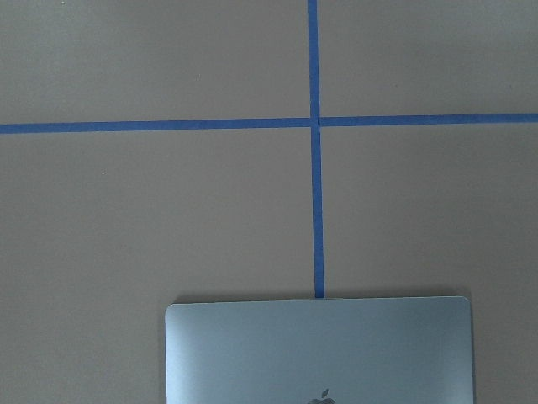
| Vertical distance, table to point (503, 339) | 0.0cm. |
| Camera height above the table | 40.2cm. |
